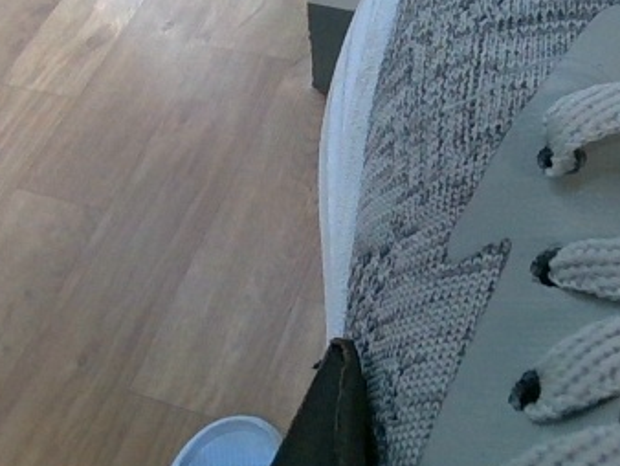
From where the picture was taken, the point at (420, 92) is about 0.10 meters away.
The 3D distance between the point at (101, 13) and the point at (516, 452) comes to 0.93 meters.
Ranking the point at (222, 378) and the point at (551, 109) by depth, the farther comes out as the point at (222, 378).
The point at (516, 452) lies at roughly 0.07 meters from the camera.
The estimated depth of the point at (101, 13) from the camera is 0.91 meters.
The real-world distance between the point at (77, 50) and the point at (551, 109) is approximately 0.87 meters.
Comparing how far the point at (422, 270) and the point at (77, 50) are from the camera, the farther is the point at (77, 50).
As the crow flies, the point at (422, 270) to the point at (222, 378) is 0.56 meters.
